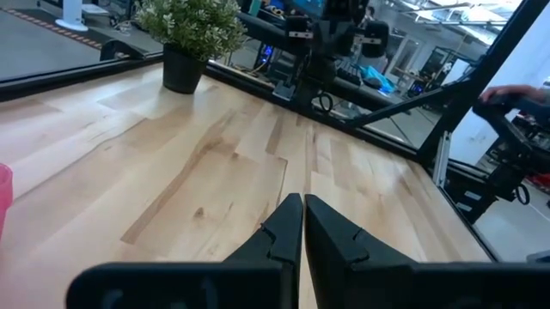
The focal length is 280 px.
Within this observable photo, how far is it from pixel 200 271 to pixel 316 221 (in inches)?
2.04

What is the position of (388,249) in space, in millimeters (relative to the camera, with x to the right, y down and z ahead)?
(25, 21, 63)

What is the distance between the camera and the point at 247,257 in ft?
0.194

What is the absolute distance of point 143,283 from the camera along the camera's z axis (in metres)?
0.035

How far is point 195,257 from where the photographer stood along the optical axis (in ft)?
0.667

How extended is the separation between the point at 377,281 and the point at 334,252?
0.071 ft

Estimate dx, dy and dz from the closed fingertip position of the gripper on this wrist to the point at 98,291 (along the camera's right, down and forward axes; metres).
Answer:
(-0.033, -0.002, -0.075)

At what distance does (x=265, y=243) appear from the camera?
0.066 m

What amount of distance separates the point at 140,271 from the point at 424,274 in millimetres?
35

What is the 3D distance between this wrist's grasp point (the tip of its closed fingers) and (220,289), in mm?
77

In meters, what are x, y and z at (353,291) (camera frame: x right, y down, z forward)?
(0.015, 0.027, 0.055)

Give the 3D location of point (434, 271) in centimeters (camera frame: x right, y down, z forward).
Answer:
(2.0, 1.4, 3.4)

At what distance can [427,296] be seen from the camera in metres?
0.035

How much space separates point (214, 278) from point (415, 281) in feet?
0.083

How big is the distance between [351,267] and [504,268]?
0.089 ft

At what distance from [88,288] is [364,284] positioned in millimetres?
43

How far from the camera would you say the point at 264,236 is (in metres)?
0.070

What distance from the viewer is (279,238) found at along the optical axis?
0.069 m

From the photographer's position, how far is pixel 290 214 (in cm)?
8.4

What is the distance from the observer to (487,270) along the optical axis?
0.034 meters
